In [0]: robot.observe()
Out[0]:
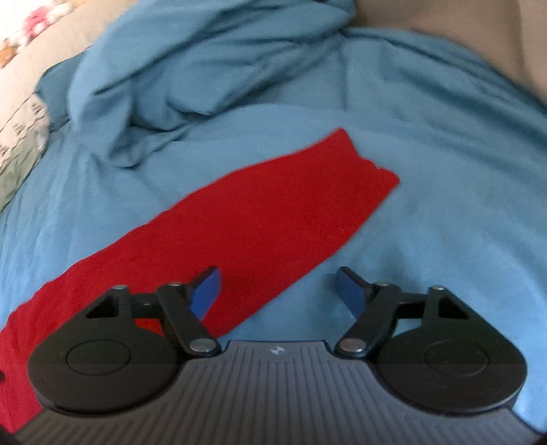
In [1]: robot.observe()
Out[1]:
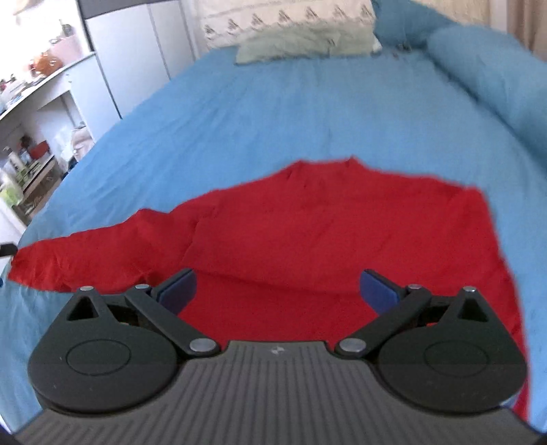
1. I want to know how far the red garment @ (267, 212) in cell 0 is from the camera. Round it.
That's 18 centimeters.
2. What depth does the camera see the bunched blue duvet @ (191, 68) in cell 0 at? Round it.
About 28 centimeters.
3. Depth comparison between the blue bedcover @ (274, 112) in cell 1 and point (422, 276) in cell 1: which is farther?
That's the blue bedcover @ (274, 112) in cell 1.
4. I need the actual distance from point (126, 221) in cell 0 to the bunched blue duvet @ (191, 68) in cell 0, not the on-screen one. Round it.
Around 22 centimeters.
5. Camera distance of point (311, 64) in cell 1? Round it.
It's 87 centimeters away.
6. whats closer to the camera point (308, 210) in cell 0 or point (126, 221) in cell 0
Going with point (308, 210) in cell 0.
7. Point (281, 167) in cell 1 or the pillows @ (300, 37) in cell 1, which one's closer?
Looks like point (281, 167) in cell 1.
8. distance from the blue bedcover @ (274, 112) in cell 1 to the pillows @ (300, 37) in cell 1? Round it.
That's roughly 64 centimeters.
